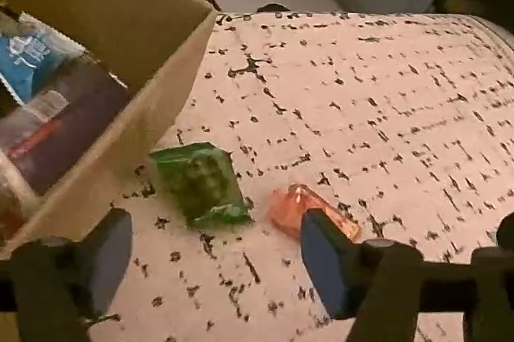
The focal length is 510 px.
Operator: Is there more horizontal room between the open cardboard box at pixel column 113, row 140 and the left edge of the photo than between it and the right edge?
Robot: no
Operator: With pixel x increasing to the right, is the image centre's x minus the open cardboard box at pixel column 113, row 140's x-coordinate negative or positive?
Robot: positive
